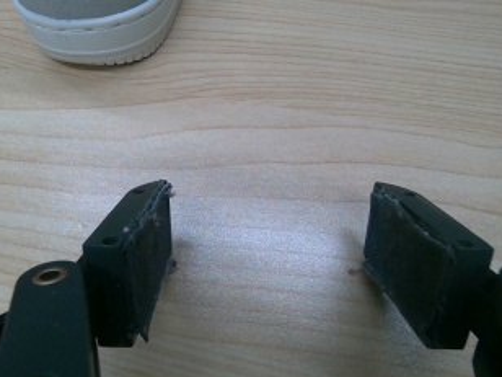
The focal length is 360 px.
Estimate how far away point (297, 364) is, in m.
0.093
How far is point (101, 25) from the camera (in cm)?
12.6
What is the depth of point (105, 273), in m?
0.064
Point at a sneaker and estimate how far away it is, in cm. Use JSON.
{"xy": [98, 25], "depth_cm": 12.6}
